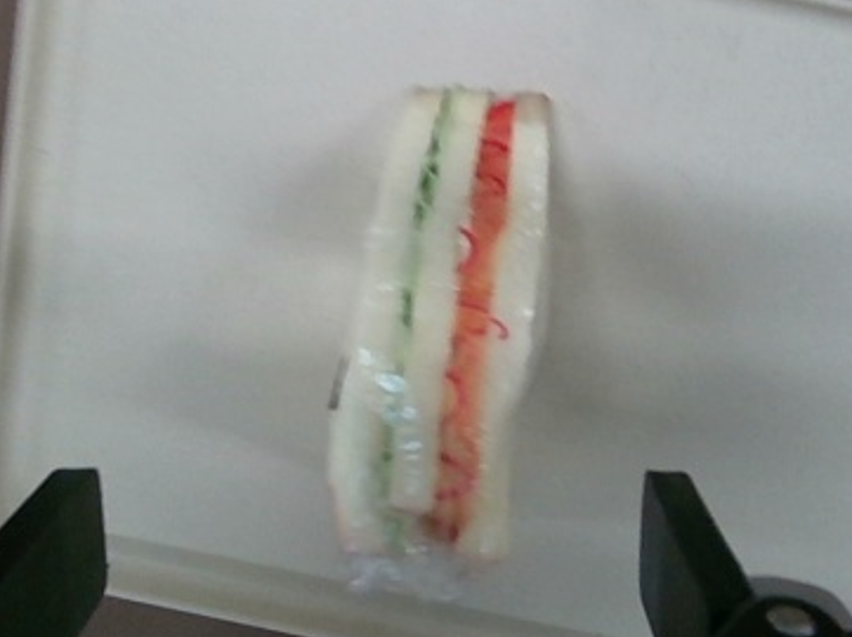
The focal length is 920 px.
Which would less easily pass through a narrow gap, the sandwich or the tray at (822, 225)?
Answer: the tray
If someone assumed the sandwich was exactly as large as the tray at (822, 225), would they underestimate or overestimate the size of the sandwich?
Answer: overestimate
